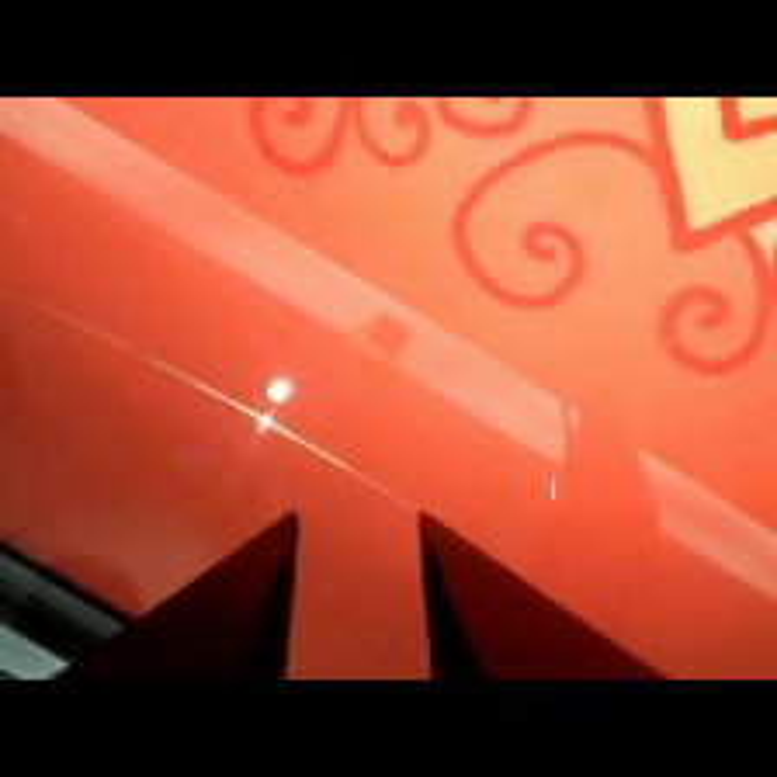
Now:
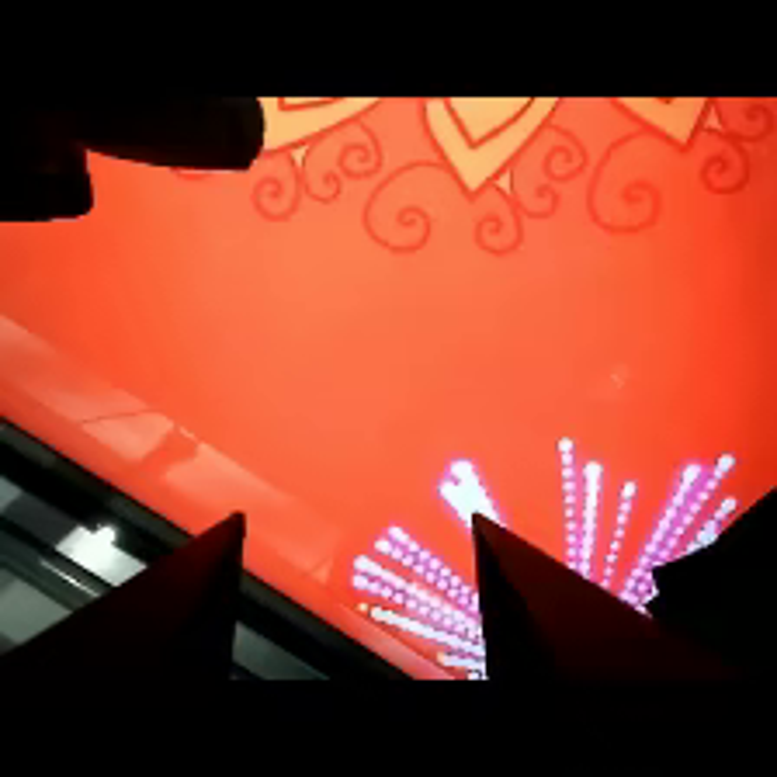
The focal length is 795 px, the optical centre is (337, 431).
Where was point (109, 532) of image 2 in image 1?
out of view
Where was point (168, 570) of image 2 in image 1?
on the gripper
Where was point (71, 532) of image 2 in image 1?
out of view
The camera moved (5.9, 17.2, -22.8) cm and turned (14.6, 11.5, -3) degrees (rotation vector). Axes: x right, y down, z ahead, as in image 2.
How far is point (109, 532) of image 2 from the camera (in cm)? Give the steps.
Match in image 1: out of view, so can't triangulate
Estimated depth: about 51.3 cm
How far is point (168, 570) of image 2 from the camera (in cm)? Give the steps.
Match in image 1: it moves with the camera, so can't triangulate
Estimated depth: about 13.3 cm
